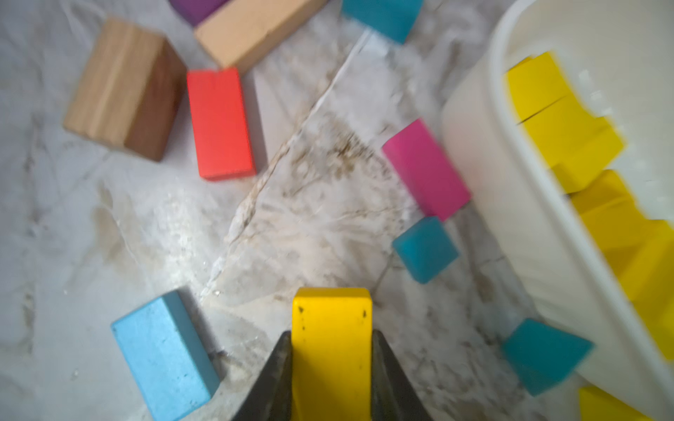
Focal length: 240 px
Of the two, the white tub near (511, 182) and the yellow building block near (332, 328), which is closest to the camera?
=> yellow building block
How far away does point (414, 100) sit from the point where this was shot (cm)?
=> 16.9
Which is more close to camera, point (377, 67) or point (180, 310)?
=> point (180, 310)
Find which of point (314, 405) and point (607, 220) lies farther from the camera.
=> point (607, 220)
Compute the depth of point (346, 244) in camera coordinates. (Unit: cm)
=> 15.4
